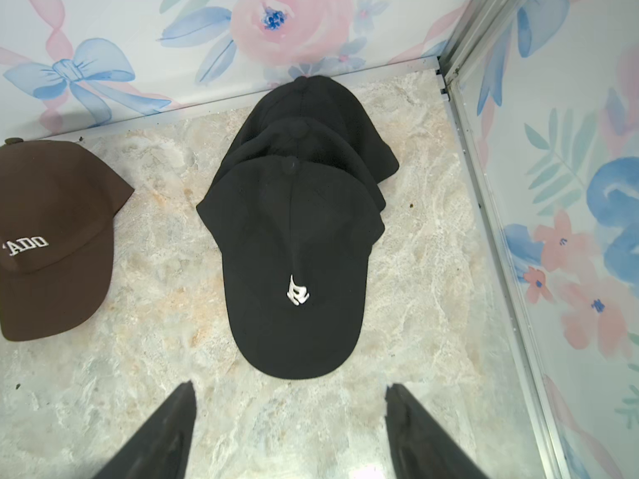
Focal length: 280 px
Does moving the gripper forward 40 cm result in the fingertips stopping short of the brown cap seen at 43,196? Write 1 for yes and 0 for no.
0
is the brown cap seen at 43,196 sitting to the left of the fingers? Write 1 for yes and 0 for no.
1
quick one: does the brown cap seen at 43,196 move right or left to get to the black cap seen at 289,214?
right
